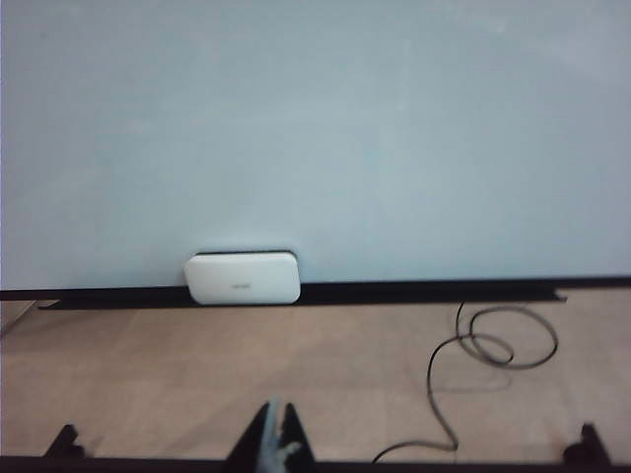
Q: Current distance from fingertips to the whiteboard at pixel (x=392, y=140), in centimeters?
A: Roughly 37.4 cm.
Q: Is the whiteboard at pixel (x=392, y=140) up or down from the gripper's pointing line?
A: Down.
